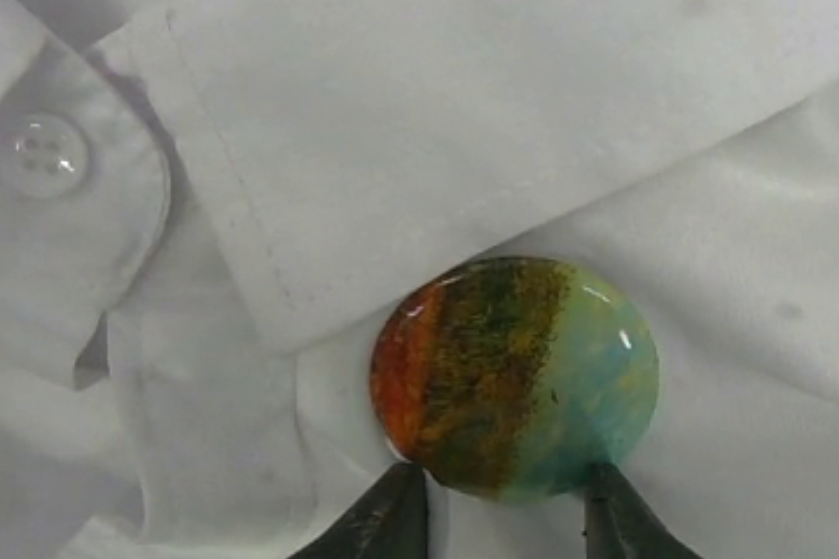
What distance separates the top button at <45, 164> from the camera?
13.6 centimeters
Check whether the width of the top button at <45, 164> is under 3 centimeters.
yes
